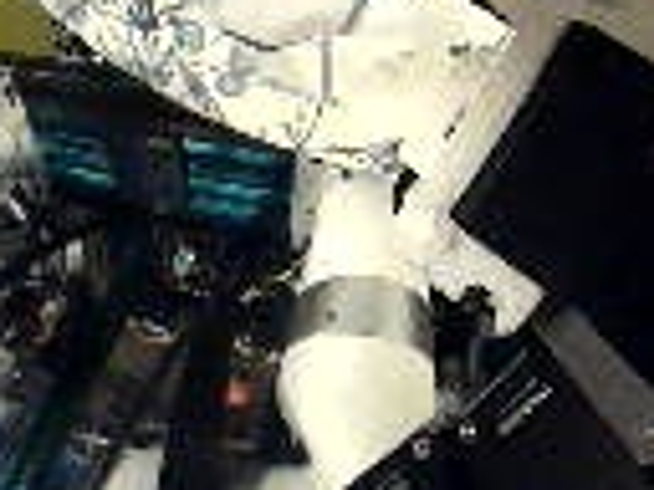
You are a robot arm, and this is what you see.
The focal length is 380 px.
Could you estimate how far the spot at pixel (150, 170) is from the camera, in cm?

About 39.5 centimetres.

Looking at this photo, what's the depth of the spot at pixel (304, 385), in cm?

22.1 centimetres from the camera.

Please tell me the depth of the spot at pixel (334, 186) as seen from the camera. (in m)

Depth: 0.336 metres.

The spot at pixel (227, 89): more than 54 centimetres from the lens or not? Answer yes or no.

no

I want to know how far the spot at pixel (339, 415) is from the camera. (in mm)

Depth: 200 millimetres.

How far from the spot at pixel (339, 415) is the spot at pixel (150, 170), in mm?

Around 319 millimetres.

